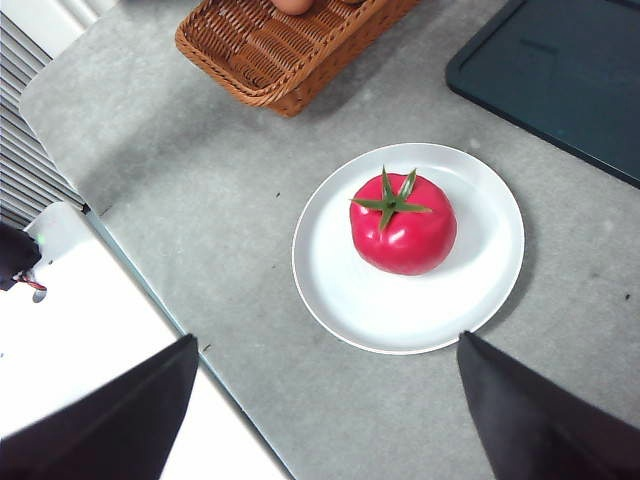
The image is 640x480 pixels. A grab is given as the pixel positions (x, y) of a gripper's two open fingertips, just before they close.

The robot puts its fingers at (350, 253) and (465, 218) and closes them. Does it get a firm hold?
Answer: Yes

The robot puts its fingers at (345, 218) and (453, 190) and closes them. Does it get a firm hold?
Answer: Yes

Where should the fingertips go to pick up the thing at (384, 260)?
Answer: [[348, 245], [459, 202]]

